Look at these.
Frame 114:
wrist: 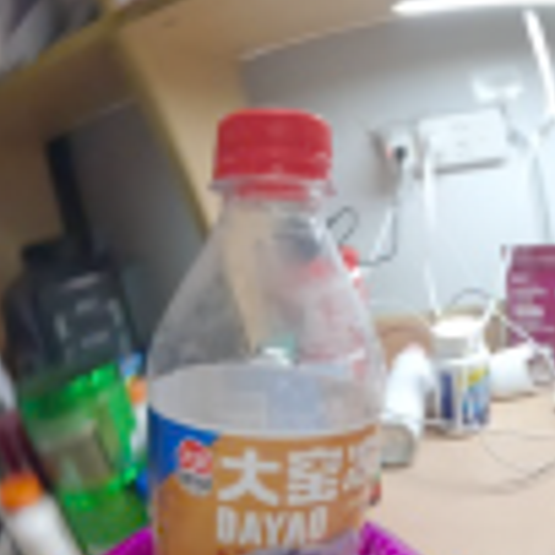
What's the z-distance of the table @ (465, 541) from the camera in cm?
Looks like 30.4 cm.
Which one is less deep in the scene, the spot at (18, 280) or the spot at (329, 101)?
Pretty sure it's the spot at (18, 280).
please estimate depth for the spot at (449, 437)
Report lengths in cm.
45.5 cm, roughly.
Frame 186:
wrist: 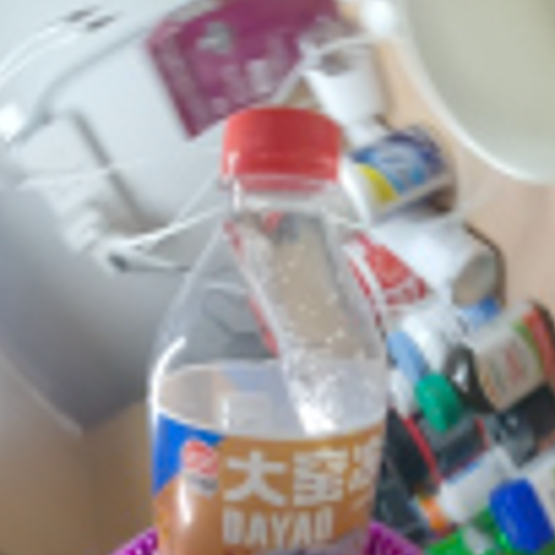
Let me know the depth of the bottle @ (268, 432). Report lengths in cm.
Depth: 8.2 cm.
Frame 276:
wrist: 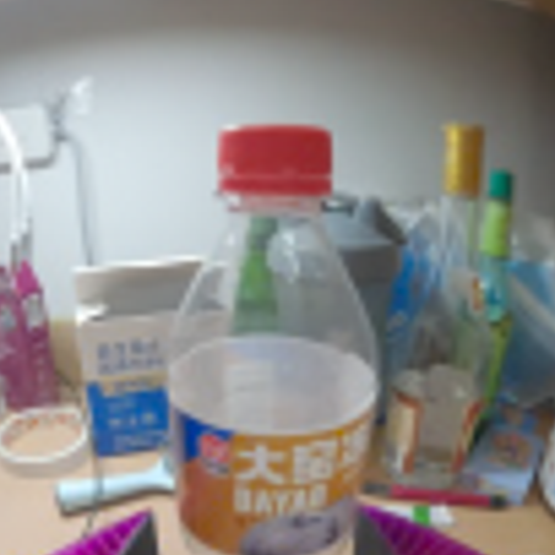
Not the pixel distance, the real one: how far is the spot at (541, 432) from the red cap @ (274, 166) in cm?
Approximately 43.5 cm.
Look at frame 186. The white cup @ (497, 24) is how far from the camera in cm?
The camera is 13.8 cm from the white cup @ (497, 24).
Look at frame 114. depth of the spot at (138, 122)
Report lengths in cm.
Looks like 82.4 cm.
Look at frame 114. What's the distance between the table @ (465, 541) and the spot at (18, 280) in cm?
approx 58.7 cm
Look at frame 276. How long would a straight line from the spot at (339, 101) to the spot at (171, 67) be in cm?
roughly 21.6 cm
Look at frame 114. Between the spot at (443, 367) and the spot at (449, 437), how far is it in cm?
I get 7.9 cm.
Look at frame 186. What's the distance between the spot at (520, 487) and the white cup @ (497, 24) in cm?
roughly 31.3 cm
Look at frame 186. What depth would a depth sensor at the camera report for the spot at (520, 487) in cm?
30.0 cm.
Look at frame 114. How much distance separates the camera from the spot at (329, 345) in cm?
I'd estimate 8.7 cm.
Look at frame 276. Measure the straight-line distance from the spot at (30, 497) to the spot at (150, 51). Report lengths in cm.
Roughly 52.3 cm in a straight line.
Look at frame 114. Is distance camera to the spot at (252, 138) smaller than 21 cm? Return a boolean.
true
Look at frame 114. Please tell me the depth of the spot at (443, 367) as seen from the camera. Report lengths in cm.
It's 44.9 cm away.
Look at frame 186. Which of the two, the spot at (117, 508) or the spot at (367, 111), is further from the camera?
The spot at (117, 508), I'd say.
